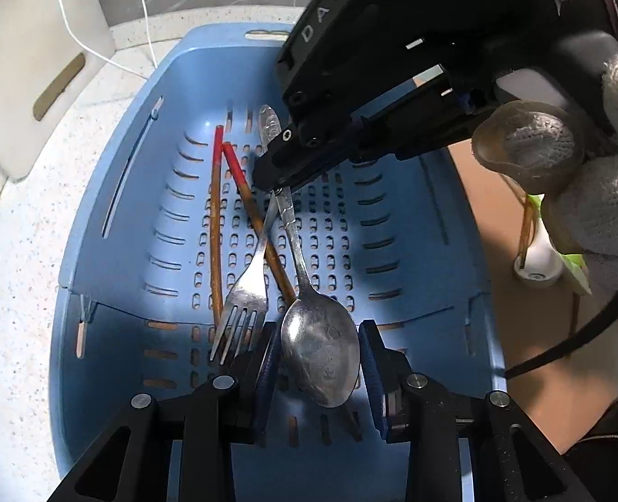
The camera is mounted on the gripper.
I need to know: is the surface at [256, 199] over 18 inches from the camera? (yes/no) No.
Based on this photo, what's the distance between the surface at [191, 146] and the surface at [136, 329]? About 5.5 inches.
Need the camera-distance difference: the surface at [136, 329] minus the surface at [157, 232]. About -1.2 inches.
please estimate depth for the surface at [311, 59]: About 2.6 inches.
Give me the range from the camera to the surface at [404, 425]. About 2.5 inches.
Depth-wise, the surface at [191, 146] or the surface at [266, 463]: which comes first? The surface at [266, 463].
